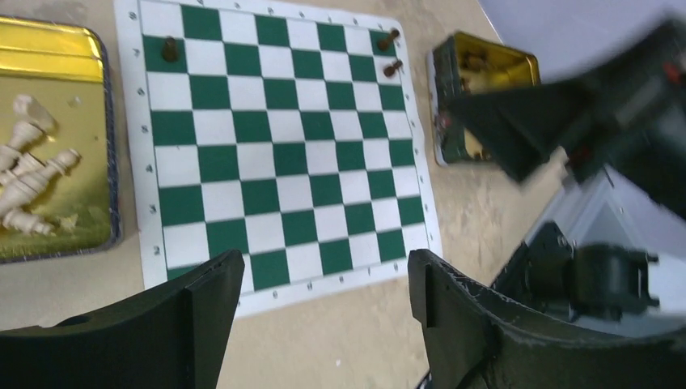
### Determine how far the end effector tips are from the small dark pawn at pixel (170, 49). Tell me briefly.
Around 292 mm, I'd say.

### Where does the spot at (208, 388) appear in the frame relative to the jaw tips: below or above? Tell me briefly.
In the frame, the spot at (208, 388) is below the jaw tips.

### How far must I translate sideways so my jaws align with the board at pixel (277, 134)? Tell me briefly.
Maybe 68 mm left.

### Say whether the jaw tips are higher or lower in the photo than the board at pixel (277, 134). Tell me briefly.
In the photo, the jaw tips appear lower than the board at pixel (277, 134).

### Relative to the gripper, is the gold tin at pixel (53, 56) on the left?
yep

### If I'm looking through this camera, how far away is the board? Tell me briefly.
About 373 mm from the camera.

